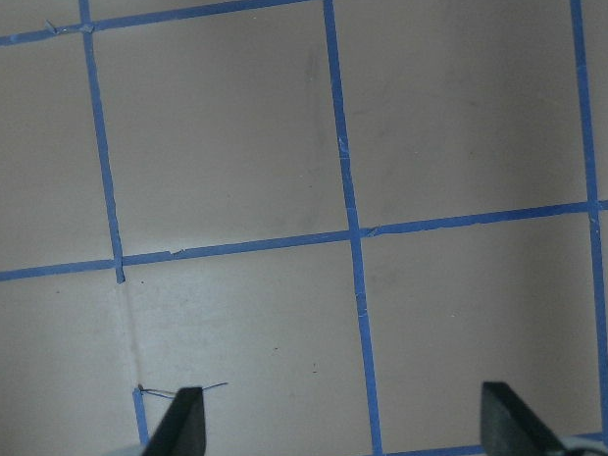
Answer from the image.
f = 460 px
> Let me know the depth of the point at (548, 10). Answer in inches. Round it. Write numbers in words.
seventeen inches
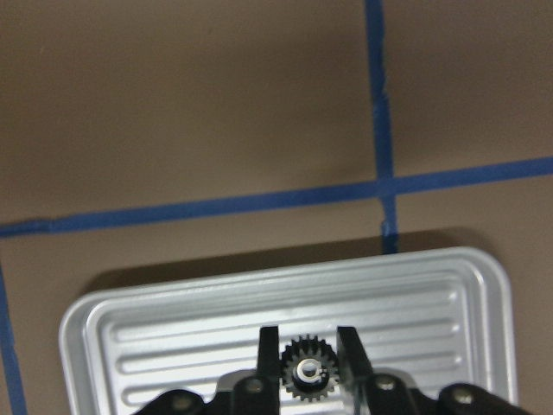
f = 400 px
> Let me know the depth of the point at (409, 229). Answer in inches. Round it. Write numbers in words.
ten inches
